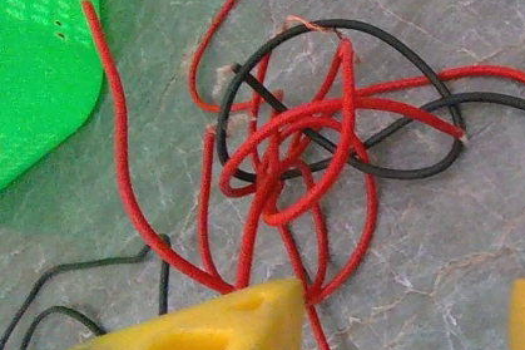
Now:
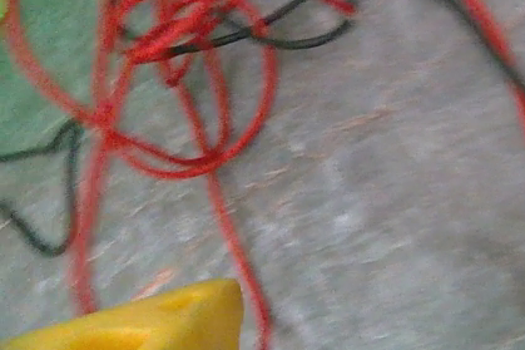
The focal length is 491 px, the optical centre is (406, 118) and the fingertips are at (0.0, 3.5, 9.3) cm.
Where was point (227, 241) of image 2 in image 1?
out of view
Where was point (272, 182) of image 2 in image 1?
[380, 318]
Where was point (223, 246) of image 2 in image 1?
out of view
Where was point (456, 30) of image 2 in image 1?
out of view
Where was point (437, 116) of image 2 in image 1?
out of view
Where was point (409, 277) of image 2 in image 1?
out of view
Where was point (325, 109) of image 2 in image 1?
[436, 242]
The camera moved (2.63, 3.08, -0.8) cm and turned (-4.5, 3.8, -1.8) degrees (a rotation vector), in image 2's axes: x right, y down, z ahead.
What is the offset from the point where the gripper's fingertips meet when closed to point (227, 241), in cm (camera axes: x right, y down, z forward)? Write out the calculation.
Match in image 1: out of view, so can't triangulate
Estimated depth ≈ 18.1 cm
Right of the camera = (x − centre x) × depth ÷ focal length = (227 − 406) × 18.1 ÷ 491 = -6.6 cm
Down from the camera = (y − centre y) × depth ÷ focal length = (241 − 118) × 18.1 ÷ 491 = 4.5 cm
From the fingertips = (right, down, depth) − fingertips = (-6.6, 4.5, 18.1) − (0.0, 3.5, 9.3) = (-6.6, 1.0, 8.8) cm
If I closed now, would that point be between the fingertips? no
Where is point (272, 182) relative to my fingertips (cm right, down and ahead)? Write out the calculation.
Match in image 1: (380, 318)
Lens distortion: small
With the camera's turn undone = (380, 318) rotated by (4.5, -3.8, 1.8) degrees = (343, 274)
Parallax in y = 274 − 182 = 92 px
Pixels from centre = 274 − 118 = 156 px
Depth = (focal length × move down − pixels from centre × move ahead) ÷ parallax = (491 × 3.08 − 156 × (-0.8)) ÷ 92 = (1512.28 − (-124.8)) ÷ 92 = 1637.08 ÷ 92 = 17.8 cm
Right of the camera = (x − centre x) × depth ÷ focal length = (272 − 406) × 17.8 ÷ 491 = -4.9 cm
Down from the camera = (y − centre y) × depth ÷ focal length = (182 − 118) × 17.8 ÷ 491 = 2.3 cm
From the fingertips = (right, down, depth) − fingertips = (-4.9, 2.3, 17.8) − (0.0, 3.5, 9.3) = (-4.9, -1.2, 8.5) cm
If I closed now, would that point be between the fingertips? no
